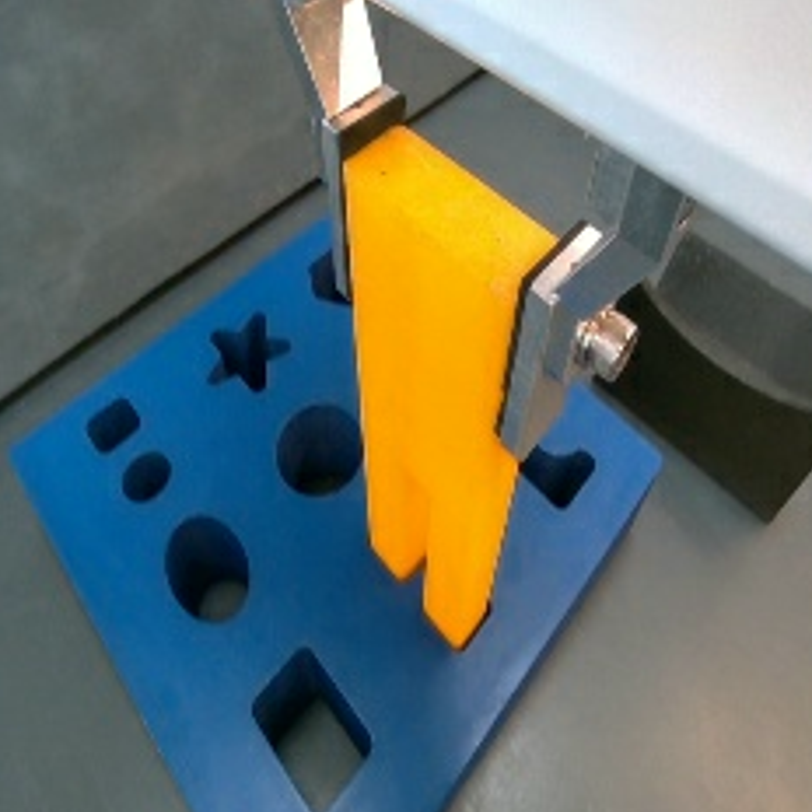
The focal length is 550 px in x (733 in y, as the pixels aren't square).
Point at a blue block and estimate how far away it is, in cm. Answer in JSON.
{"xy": [152, 523], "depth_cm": 24.4}
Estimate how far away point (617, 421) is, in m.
0.274
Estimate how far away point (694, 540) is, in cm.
29.9
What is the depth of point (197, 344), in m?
0.295
